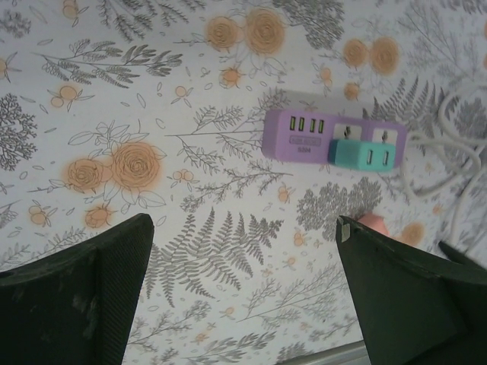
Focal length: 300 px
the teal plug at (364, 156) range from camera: 25.5 centimeters
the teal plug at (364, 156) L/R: right
